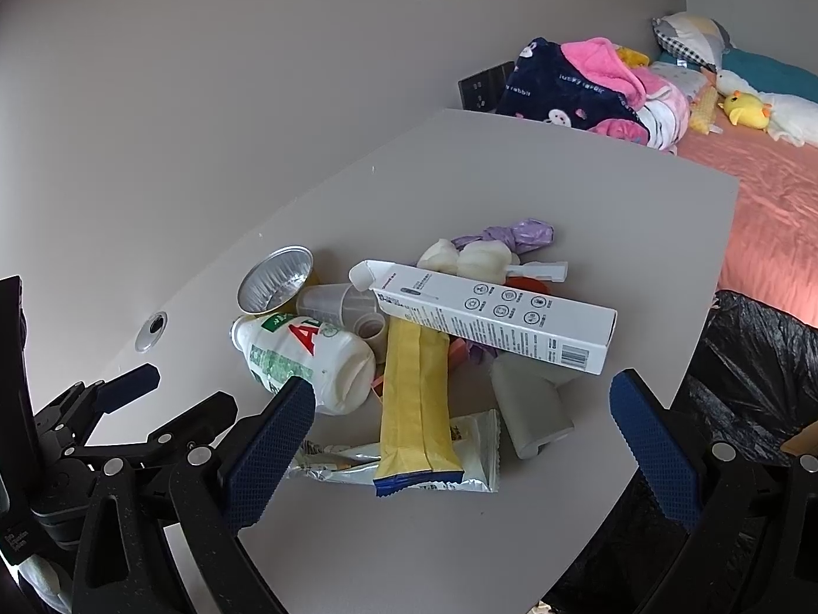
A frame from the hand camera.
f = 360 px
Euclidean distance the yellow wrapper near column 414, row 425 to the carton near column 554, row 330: 8 cm.
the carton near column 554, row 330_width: 3 cm.
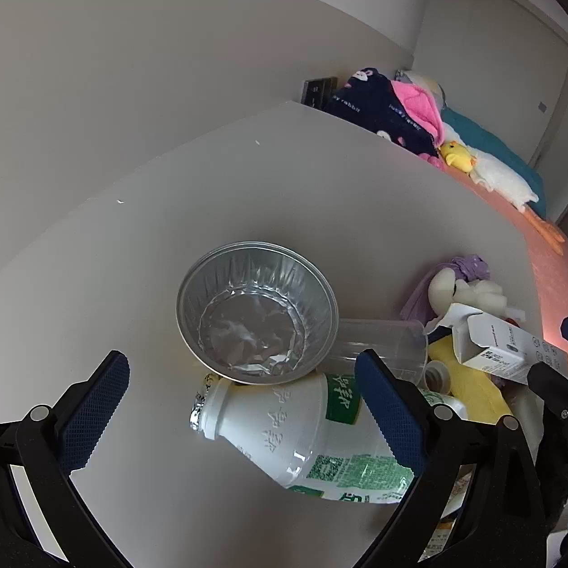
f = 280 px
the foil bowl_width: 8 cm.
